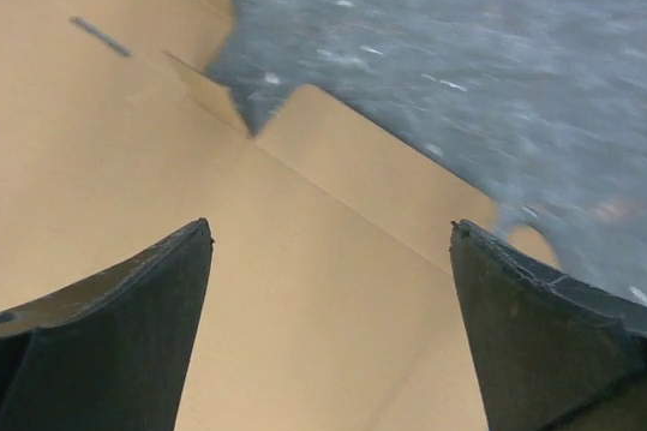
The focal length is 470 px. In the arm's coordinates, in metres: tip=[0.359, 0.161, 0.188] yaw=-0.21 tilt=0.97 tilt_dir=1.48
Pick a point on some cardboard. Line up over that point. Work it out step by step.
Cardboard: pixel (330, 358)
Going straight down, the gripper lands at: (373, 222)
Offset right in the picture ~ -0.030 m
Offset up in the picture ~ -0.094 m
Picture right, in the arm's axes = (cos(yaw), sin(yaw)) = (cos(-0.21), sin(-0.21)) = (0.978, -0.208)
Picture up, in the arm's axes = (-sin(yaw), cos(yaw)) = (0.208, 0.978)
Move = offset right * picture right + offset up * picture up = -0.030 * (0.978, -0.208) + (-0.094) * (0.208, 0.978) = (-0.049, -0.086) m
New position = tip + move = (0.359, 0.161) + (-0.049, -0.086) = (0.310, 0.075) m
Distance to move = sqrt((-0.049)**2 + (-0.086)**2) = 0.099 m
Lined up before moving (within 0.02 m)? 0.099 >= 0.02, so no
